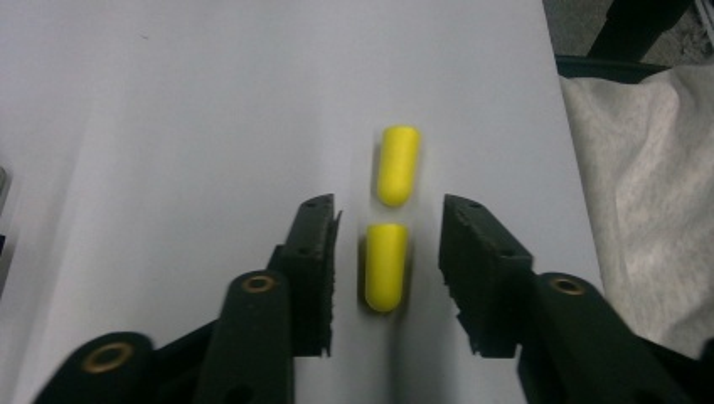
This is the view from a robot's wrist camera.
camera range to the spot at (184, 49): 14.2 centimeters
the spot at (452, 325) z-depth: 11.1 centimeters
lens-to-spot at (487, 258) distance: 7.3 centimeters
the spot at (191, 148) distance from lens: 12.9 centimeters
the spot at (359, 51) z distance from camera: 14.2 centimeters
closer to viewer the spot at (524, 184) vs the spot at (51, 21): the spot at (524, 184)
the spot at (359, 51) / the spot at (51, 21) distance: 12.5 centimeters
